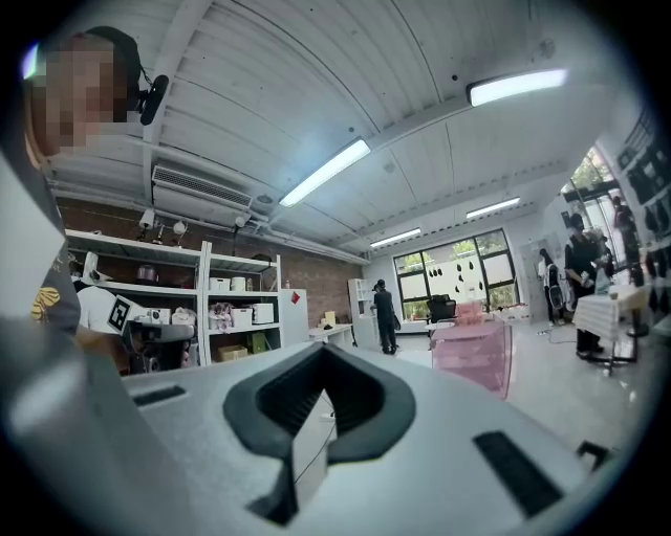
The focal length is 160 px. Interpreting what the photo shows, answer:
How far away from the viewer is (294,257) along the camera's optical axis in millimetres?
3342

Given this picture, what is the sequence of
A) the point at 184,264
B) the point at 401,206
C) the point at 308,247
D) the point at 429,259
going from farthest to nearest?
1. the point at 429,259
2. the point at 308,247
3. the point at 401,206
4. the point at 184,264

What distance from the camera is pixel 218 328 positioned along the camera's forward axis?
1425 mm

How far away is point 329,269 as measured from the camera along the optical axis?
13.632 feet

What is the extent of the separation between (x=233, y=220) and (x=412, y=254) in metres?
4.86

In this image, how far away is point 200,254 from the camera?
4.653 feet

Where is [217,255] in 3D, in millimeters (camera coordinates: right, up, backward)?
(-1291, 128, -1607)

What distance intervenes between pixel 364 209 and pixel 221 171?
2340mm

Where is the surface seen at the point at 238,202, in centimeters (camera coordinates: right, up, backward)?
(-116.2, 82.6, -178.4)

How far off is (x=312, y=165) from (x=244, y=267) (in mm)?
1644

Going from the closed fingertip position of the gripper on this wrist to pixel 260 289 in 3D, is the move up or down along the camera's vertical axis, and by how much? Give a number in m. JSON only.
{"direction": "down", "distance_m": 0.318}

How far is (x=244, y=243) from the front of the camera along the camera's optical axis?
8.325 feet

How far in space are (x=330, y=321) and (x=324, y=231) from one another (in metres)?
2.11

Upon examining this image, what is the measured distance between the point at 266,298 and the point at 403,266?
4241mm

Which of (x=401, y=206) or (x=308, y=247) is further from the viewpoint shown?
(x=308, y=247)

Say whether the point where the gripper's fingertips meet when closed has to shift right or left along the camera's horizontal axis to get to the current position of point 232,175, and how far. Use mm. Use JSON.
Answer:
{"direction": "left", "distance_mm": 1145}

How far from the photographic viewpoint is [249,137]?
1241 millimetres

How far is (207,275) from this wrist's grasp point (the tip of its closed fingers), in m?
1.86

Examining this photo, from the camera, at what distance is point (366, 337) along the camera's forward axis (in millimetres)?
3962

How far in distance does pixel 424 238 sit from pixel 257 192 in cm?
445.5

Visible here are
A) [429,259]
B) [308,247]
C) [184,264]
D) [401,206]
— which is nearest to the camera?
[184,264]

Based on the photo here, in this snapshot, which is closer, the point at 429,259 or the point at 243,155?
the point at 243,155

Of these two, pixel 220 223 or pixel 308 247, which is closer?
pixel 220 223

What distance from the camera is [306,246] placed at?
3.34 m

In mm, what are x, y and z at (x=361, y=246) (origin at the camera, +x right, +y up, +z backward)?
(966, 628, -4765)

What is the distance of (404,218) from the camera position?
9.701 feet

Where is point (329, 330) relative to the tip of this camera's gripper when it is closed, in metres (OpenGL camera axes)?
(0.010, -1.197, -2.890)
